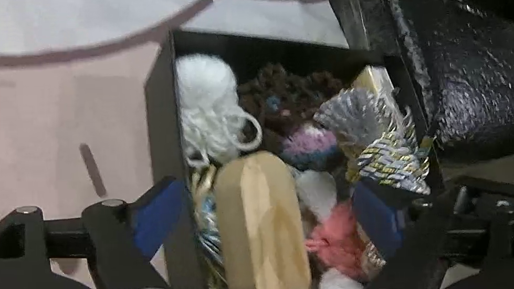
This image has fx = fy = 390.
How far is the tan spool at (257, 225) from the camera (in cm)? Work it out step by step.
Physical size: about 4.7 cm
Opposite edges: (219, 232), (301, 218)
Size in pixels = sqrt((301 - 219)^2 + (232 - 218)^2) = 83 px
Depth = focal length * physical size / size in pixels = 390 * 4.7 / 83 = 22.1 cm
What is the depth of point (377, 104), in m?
0.202
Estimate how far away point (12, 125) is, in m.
0.213
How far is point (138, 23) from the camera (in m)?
0.289
